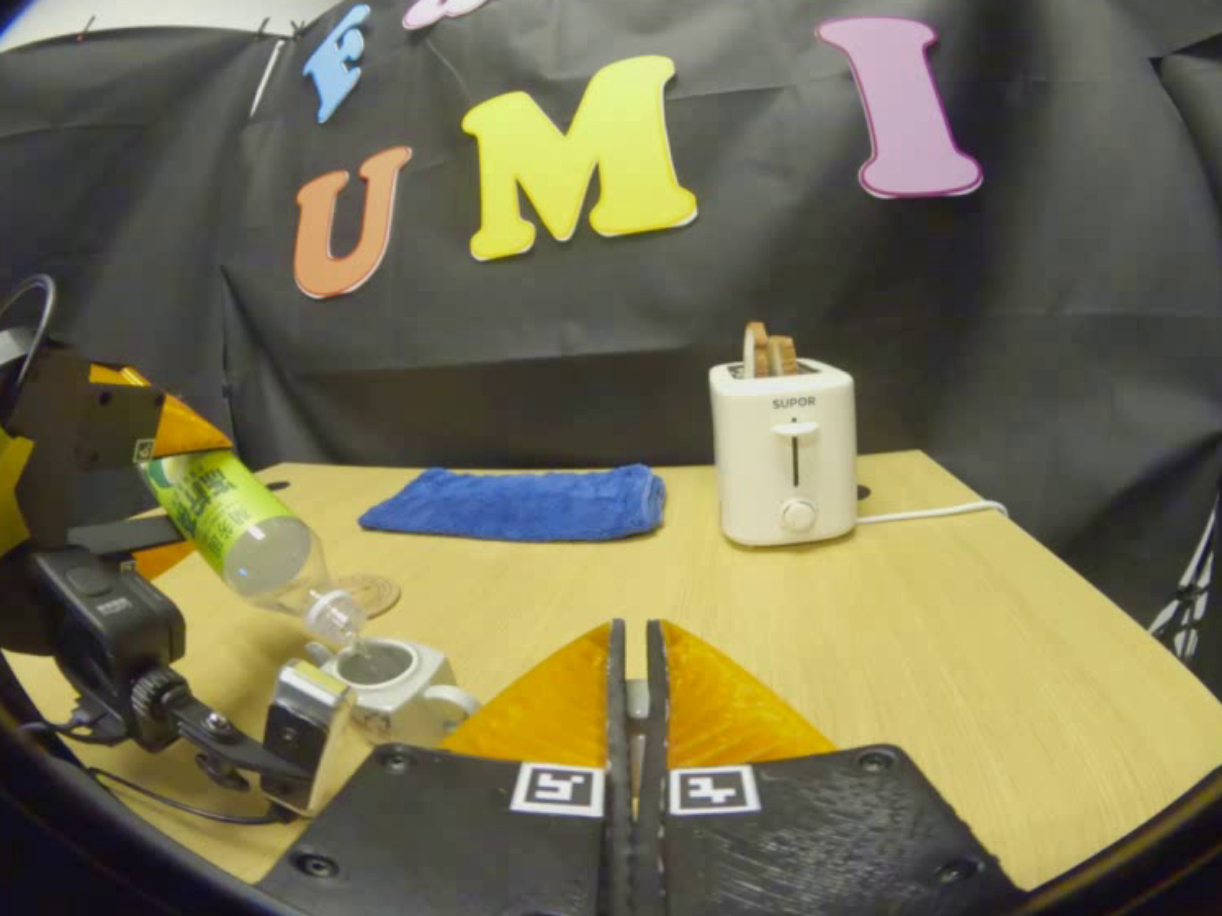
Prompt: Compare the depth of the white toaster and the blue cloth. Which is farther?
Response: the blue cloth

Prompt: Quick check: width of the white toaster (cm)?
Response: about 12.0cm

